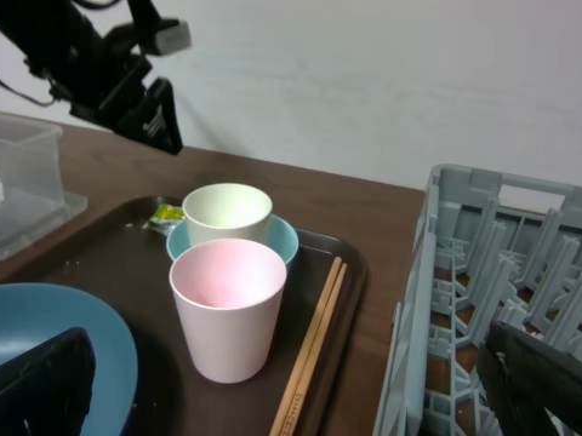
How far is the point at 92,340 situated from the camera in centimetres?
26.7

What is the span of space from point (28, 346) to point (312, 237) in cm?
28.0

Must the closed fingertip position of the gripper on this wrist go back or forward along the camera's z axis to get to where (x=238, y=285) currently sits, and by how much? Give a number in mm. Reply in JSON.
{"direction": "forward", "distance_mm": 200}

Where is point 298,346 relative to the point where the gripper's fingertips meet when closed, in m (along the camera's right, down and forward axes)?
(0.009, 0.069, 0.221)

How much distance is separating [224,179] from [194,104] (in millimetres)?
168

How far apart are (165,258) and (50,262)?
0.110m

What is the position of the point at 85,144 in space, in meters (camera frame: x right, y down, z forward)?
(-0.362, -0.129, 0.681)

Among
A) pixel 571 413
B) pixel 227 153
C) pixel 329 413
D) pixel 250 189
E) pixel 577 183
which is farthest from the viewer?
pixel 227 153

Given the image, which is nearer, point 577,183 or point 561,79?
point 561,79

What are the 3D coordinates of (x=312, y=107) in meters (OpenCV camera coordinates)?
(0.032, -0.170, 0.603)

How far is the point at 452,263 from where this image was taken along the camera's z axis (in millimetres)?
411

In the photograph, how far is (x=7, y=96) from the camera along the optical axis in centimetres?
79.8

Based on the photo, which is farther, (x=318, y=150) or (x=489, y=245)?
(x=318, y=150)

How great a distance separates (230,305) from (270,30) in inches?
17.12

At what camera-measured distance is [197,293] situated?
0.281 metres

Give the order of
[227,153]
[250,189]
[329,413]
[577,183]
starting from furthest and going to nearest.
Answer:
[227,153] → [577,183] → [250,189] → [329,413]

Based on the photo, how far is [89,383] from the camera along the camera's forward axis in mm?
93

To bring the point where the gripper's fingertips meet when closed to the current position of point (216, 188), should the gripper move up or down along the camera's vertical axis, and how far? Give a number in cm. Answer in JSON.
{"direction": "up", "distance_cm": 6.1}

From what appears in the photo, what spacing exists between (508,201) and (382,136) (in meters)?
0.202

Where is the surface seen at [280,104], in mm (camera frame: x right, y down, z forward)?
(-16, -178, 616)

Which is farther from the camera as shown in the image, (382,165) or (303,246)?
(382,165)

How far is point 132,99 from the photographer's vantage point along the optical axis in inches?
13.12

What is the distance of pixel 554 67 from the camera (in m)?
0.485

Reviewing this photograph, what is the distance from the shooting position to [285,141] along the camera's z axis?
2.106 ft

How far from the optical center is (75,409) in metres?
0.086

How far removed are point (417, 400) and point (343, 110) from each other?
486mm

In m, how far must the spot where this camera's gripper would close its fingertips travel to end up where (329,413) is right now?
0.204
